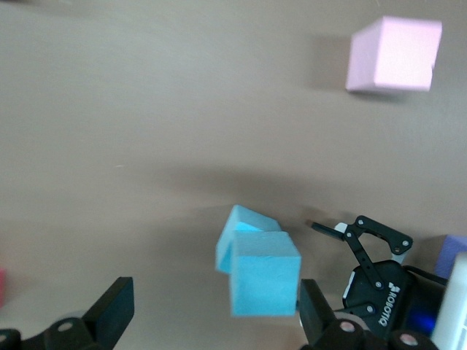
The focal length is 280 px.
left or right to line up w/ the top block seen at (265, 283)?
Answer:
right
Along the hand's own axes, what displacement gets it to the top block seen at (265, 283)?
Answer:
right: 3.6 cm, then down: 3.6 cm, then forward: 7.7 cm
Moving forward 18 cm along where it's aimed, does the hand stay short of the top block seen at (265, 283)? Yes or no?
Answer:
no
